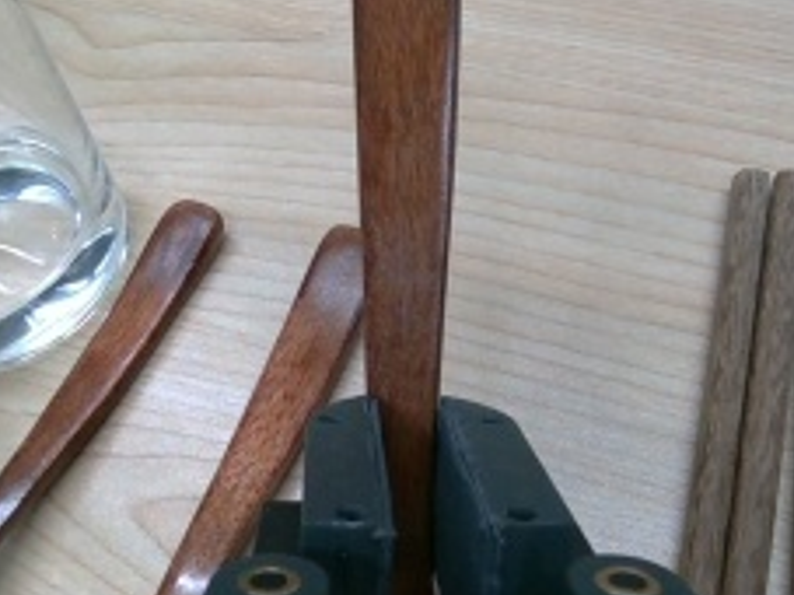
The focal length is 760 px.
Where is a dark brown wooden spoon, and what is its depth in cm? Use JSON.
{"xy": [309, 351], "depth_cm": 15.7}
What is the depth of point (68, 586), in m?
0.151
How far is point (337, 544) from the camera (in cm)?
7.3
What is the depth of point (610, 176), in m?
0.170
